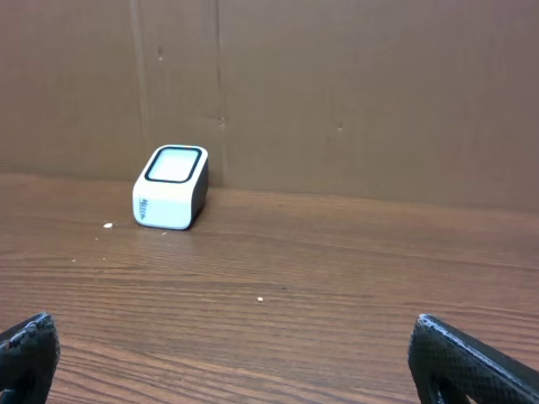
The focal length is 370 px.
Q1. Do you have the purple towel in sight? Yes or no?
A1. No

Q2. What lateral correction lines the TCP up with the scanner near (173, 181), in cm? Number only. Count right as positive.
A2. -8.6

